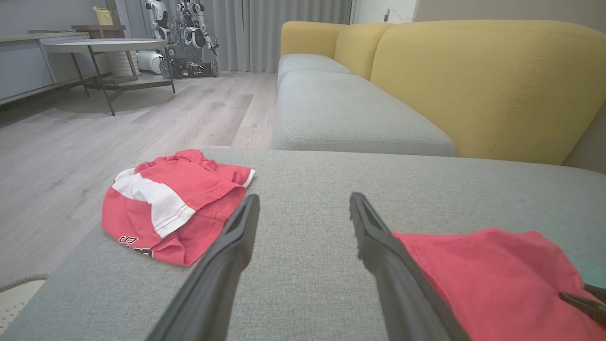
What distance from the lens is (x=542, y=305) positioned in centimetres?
19.1

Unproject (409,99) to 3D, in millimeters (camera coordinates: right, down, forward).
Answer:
(494, -377, 1067)

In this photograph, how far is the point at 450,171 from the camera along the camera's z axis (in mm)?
437

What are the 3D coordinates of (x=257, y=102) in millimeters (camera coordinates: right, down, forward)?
(-429, -738, 2165)

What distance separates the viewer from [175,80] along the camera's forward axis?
2.766 metres

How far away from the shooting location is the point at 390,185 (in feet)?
1.246

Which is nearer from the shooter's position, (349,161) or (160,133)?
(349,161)

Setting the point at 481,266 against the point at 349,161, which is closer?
the point at 481,266

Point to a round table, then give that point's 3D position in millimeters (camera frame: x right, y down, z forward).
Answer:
[104, 48], at (-1312, -875, 1453)

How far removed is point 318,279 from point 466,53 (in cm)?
88.9

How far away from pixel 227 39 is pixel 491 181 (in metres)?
3.872

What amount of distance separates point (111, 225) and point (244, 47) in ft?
12.461

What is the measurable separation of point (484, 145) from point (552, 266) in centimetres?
55.8

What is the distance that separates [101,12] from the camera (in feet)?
7.219

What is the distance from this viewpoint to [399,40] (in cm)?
118.8

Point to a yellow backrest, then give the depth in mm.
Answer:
(474, 81), 702 mm

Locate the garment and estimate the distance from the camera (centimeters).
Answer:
[492, 274], 21.7 centimeters

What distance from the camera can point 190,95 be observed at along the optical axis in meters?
2.209

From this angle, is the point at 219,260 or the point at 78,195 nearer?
the point at 219,260

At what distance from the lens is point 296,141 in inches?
25.98
